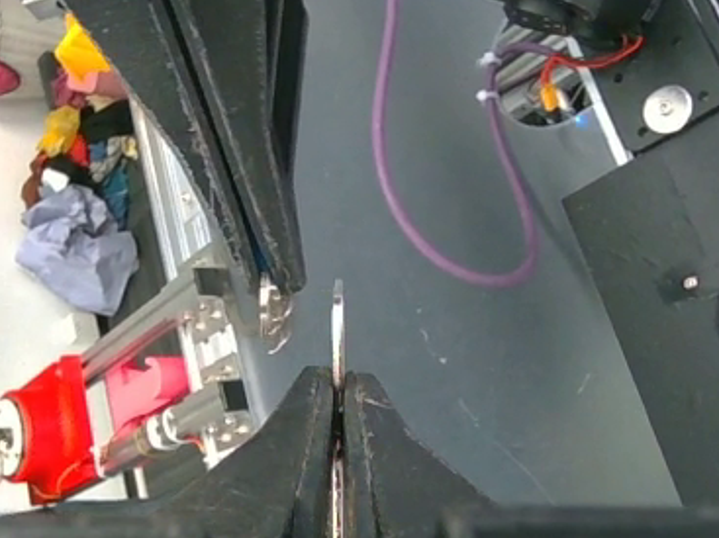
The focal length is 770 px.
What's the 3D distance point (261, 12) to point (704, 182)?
15.1 in
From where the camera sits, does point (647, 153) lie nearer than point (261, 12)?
No
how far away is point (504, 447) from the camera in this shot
21.5 in
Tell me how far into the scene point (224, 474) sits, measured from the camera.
3.5 in
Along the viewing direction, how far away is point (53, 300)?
94.4 in
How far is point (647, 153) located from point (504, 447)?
8.8 in
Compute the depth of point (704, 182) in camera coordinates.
18.1 in
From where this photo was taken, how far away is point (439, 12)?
24.1 in
